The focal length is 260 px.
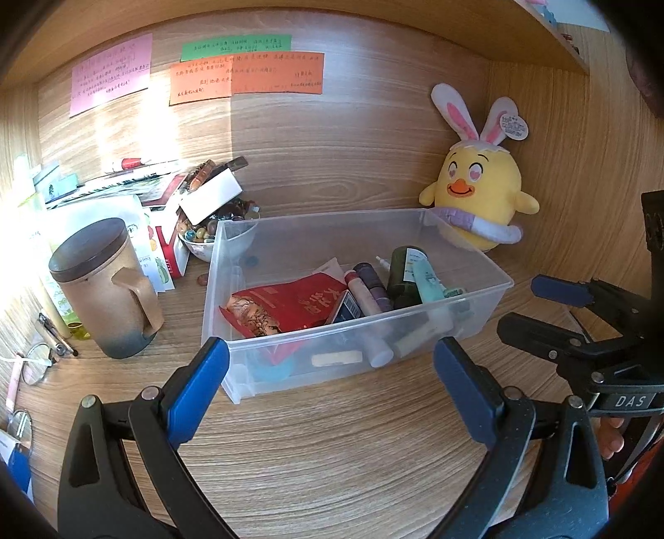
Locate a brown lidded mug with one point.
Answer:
(106, 286)

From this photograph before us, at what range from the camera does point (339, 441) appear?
0.154 meters

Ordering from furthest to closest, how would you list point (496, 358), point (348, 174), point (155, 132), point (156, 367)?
point (348, 174)
point (155, 132)
point (496, 358)
point (156, 367)

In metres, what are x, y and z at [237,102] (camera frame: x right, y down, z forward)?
(-0.125, -0.219, 0.268)

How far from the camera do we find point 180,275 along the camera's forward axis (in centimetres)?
27.1

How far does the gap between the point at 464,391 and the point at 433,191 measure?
0.406 meters

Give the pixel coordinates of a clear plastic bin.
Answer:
(415, 216)

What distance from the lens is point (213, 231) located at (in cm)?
27.0

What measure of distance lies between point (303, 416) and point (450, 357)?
0.130m

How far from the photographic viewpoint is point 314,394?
18.6 centimetres

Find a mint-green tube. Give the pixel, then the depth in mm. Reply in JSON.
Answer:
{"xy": [428, 282], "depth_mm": 227}

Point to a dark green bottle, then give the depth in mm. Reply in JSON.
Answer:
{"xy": [405, 265], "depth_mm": 248}

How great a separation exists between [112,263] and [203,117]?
0.230 meters

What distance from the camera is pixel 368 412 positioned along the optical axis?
17.5cm

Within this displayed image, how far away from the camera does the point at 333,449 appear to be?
149 mm

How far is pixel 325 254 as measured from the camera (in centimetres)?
30.8

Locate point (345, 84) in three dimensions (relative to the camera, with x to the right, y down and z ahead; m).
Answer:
(0.019, -0.260, 0.293)

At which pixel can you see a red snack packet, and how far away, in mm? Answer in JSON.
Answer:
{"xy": [291, 305], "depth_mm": 196}

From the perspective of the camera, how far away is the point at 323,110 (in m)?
0.309

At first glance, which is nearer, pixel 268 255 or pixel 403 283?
pixel 403 283

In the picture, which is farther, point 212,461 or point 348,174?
point 348,174

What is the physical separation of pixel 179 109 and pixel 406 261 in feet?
1.130
